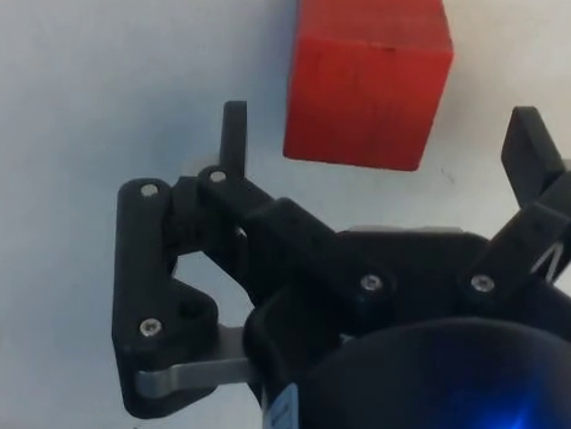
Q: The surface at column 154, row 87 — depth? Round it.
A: 30cm
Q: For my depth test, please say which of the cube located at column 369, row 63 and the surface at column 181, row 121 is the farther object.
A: the surface at column 181, row 121
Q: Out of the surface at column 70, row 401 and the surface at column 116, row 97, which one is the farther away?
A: the surface at column 70, row 401
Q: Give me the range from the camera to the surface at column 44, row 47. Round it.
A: 29cm
